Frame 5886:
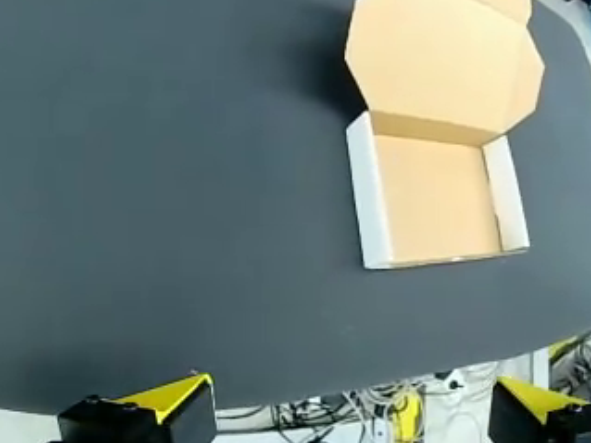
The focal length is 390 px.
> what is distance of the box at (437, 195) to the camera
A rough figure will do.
401 millimetres
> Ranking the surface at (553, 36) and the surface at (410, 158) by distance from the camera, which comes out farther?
the surface at (553, 36)
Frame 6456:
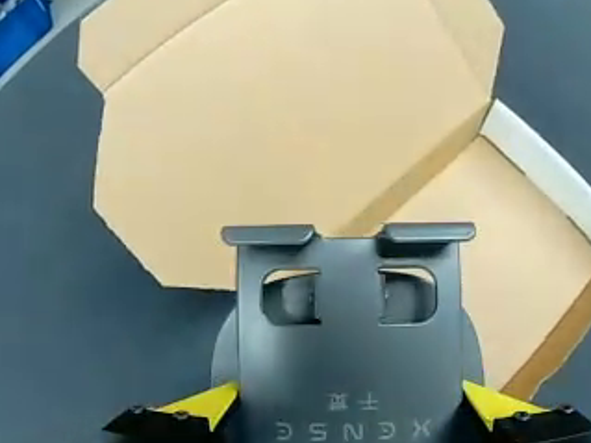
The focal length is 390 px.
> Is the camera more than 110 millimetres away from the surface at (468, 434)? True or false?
false
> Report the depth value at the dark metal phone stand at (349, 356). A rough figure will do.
92 millimetres
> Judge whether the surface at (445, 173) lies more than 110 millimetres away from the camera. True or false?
true
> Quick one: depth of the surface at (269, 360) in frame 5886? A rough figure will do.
309 millimetres
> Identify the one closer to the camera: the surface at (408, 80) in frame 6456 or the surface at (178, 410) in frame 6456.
the surface at (178, 410) in frame 6456
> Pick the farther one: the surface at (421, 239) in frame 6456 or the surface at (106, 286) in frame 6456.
the surface at (106, 286) in frame 6456
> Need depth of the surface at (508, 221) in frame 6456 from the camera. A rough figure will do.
236 millimetres
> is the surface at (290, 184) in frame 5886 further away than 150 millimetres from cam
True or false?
true
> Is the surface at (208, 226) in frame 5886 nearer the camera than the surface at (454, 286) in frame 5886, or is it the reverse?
the surface at (208, 226) in frame 5886
